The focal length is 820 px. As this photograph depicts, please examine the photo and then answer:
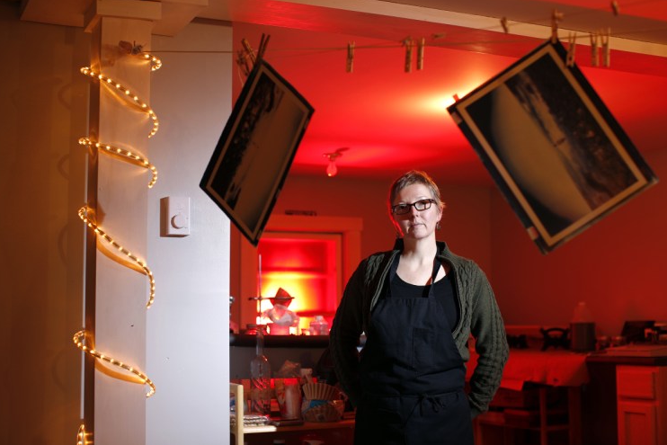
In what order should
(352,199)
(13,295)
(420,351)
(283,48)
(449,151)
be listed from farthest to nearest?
(352,199) > (449,151) > (283,48) > (13,295) > (420,351)

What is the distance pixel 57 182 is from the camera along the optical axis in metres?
2.90

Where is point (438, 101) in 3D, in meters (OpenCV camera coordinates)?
(0.62, -0.71, 4.80)

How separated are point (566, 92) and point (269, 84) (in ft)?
2.51

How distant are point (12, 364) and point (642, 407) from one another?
145 inches

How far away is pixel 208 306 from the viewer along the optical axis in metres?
2.95

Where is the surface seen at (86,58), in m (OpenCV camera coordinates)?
(-0.90, -0.60, 2.98)

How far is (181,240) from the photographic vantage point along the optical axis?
9.62ft

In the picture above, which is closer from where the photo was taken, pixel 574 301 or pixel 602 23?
pixel 602 23

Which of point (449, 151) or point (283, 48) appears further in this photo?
point (449, 151)

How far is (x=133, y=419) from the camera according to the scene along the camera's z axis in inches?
101

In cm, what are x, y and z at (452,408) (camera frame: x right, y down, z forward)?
(32, 51, 222)

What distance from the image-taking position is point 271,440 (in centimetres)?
350

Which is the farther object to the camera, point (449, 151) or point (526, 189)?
point (449, 151)

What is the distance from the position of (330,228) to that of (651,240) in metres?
2.67

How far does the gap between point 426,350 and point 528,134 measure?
2.32 ft

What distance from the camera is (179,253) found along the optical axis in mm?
2926

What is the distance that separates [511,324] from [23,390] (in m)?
5.54

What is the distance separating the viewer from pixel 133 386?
2.59 m

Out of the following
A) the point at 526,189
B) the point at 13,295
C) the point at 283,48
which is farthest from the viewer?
the point at 283,48

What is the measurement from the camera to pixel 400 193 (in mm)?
2361

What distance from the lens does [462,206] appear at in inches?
310

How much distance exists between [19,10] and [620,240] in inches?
195
